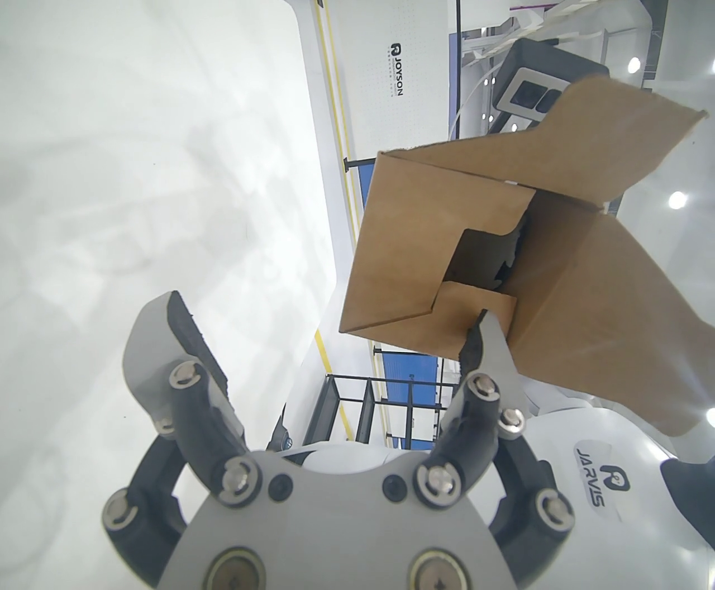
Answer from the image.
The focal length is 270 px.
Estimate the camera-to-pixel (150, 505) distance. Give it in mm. About 62 mm.
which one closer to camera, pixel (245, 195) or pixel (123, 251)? Pixel (123, 251).
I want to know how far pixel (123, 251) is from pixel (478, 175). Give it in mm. About 243 mm.
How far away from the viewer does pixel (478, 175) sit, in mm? About 86 mm.
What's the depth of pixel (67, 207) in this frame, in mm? About 162 mm.
